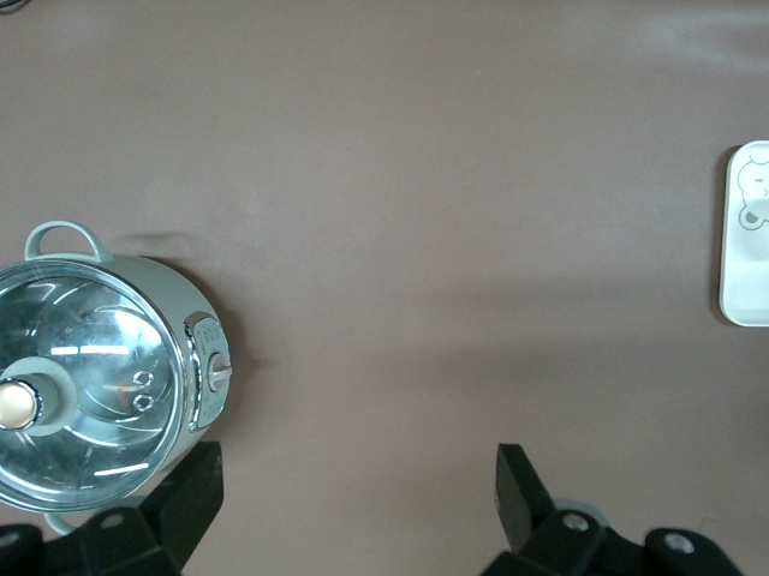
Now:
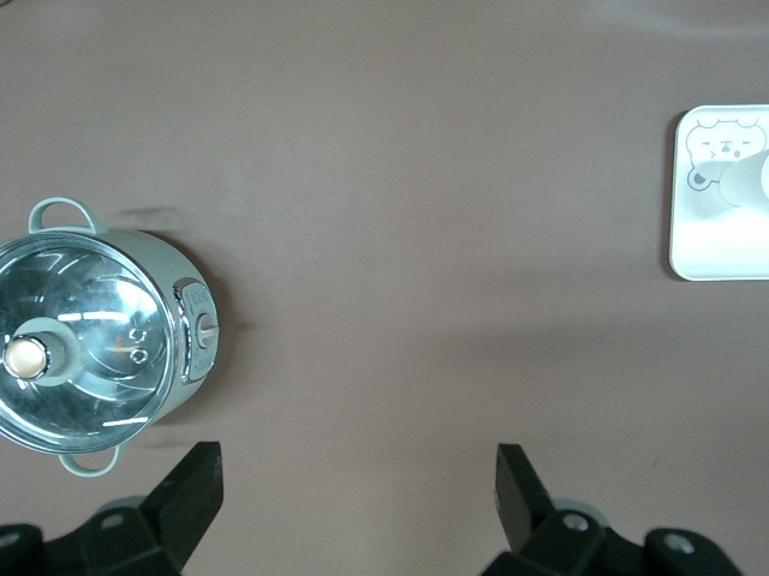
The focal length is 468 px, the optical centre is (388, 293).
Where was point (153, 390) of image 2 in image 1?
[157, 433]
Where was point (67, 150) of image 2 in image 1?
[72, 168]
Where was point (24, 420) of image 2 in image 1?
[9, 473]
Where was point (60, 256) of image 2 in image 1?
[58, 285]
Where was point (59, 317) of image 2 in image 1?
[53, 351]
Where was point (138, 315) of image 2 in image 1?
[141, 348]
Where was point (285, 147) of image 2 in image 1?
[309, 171]
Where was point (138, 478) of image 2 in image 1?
hidden
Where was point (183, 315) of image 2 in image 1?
[193, 352]
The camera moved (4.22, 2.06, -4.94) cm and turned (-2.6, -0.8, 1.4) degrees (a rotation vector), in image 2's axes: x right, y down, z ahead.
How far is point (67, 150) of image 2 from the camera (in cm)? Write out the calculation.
In image 1: (72, 168)
Lens distortion: small
Corrected for the turn = (72, 168) rotated by (2.6, 0.8, -1.4) degrees = (74, 154)
Shift in x = 74 - 67 = 7 px, too small to triangulate
Depth ≈ 60.0 cm
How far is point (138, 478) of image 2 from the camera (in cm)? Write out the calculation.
In image 1: hidden, so can't triangulate
Depth ≈ 64.8 cm
